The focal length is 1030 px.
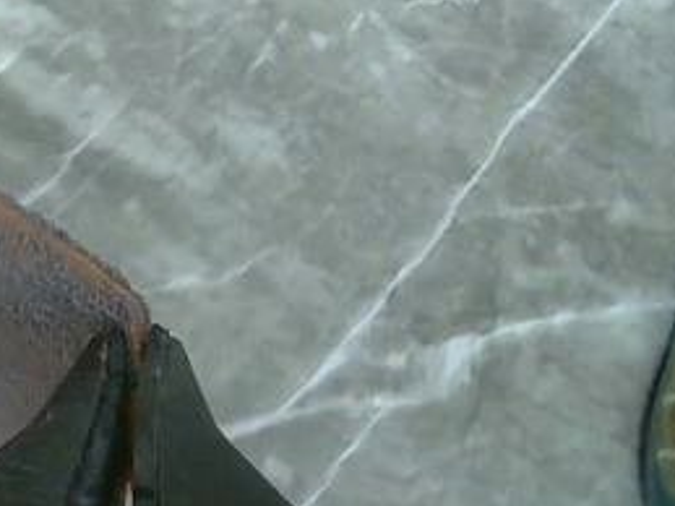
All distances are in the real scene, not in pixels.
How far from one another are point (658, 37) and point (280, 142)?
12.2 cm

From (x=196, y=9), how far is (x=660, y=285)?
6.14 inches

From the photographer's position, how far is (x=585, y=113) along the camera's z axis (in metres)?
0.284

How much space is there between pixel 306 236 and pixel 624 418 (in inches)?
4.45

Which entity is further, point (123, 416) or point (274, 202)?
point (274, 202)

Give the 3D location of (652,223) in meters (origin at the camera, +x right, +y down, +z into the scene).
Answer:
(0.085, -0.008, 0.299)

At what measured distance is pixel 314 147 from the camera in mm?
240

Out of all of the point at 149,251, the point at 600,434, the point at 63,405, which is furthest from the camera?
the point at 600,434

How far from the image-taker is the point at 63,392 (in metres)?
0.114

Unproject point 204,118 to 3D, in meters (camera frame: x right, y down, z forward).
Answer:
(-0.030, -0.030, 0.225)

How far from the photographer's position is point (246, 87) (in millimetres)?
230

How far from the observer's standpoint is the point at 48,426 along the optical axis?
4.03 inches

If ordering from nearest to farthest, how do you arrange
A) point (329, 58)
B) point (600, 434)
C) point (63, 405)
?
1. point (63, 405)
2. point (329, 58)
3. point (600, 434)

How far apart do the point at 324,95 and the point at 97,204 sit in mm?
61

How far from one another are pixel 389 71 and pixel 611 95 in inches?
2.80

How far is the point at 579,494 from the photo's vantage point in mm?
289

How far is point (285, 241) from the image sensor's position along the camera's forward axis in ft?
0.778

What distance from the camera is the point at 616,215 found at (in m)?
0.291

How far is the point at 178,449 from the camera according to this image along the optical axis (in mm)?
98

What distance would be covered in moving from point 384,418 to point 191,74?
95 mm

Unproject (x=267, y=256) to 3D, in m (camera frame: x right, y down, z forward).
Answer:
(-0.016, 0.001, 0.235)

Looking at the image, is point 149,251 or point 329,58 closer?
point 149,251
